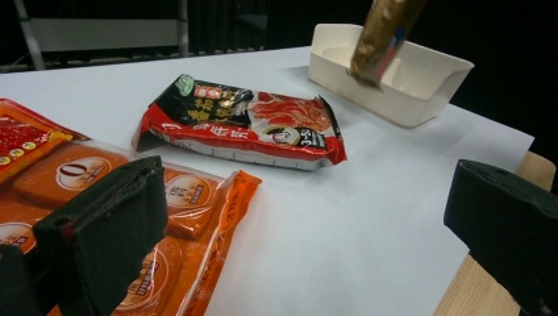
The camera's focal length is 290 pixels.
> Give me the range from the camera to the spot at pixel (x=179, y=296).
16 centimetres
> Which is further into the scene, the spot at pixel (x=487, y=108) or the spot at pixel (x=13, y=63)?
the spot at pixel (x=13, y=63)
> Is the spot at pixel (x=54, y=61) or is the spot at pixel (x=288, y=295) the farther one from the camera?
the spot at pixel (x=54, y=61)
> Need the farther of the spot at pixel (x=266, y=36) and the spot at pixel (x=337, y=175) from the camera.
the spot at pixel (x=266, y=36)
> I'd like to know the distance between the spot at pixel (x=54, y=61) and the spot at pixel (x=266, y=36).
130 centimetres
